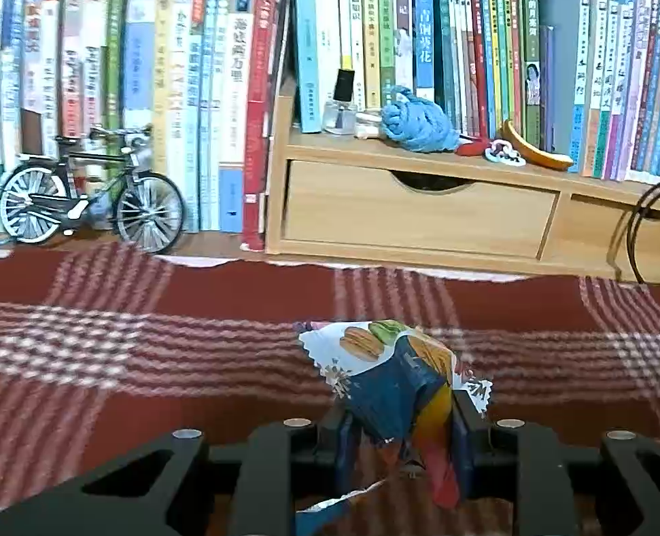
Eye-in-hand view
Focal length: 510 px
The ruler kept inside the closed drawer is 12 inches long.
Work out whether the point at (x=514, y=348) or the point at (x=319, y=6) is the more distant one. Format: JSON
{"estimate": "point at (x=319, y=6)"}
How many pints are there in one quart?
Two pints
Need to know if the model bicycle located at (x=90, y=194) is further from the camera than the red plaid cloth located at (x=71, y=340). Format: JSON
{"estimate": true}
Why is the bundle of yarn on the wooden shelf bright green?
The bundle of yarn is actually blue, not green.
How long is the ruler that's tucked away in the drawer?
12 inches
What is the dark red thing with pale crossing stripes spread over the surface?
A plaid cloth
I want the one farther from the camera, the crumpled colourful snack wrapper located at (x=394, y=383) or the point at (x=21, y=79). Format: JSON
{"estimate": "point at (x=21, y=79)"}
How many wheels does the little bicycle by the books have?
The little bicycle has two wheels.
